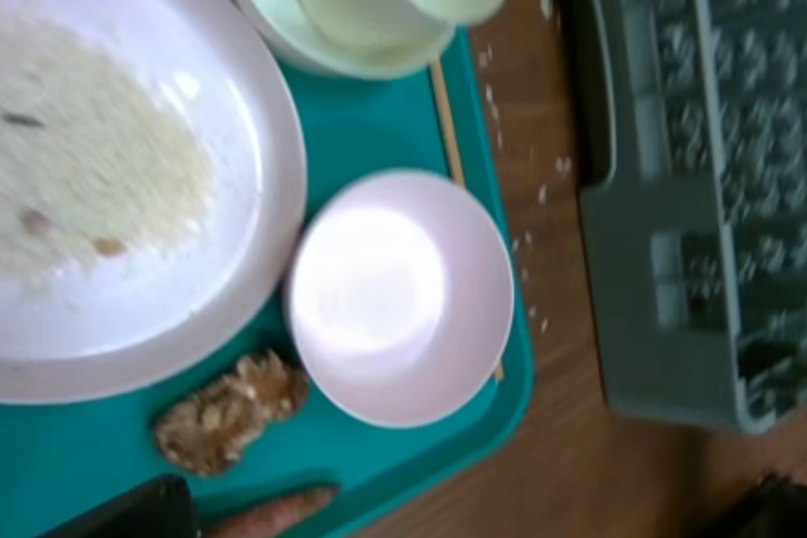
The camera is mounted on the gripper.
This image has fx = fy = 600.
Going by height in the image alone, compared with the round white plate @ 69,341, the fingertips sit lower.
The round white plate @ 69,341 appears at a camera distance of 23.5 cm.
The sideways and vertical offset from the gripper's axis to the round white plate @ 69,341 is 16.4 cm to the left and 4.8 cm down.
